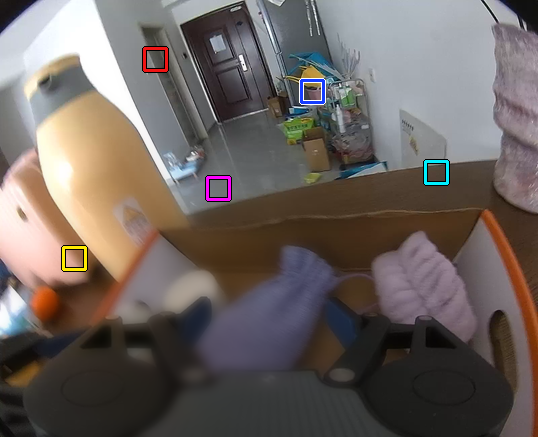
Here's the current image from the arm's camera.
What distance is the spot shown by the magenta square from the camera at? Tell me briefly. It's roughly 227.1 cm from the lens.
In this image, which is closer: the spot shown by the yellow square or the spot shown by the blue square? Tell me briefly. The spot shown by the yellow square is in front.
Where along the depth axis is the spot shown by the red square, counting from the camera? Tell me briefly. I'd say 240.9 cm.
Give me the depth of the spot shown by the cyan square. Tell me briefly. 30.9 cm.
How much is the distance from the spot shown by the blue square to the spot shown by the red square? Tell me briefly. ~216.6 cm
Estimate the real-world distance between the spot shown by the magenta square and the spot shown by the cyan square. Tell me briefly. It comes to 213.1 cm.
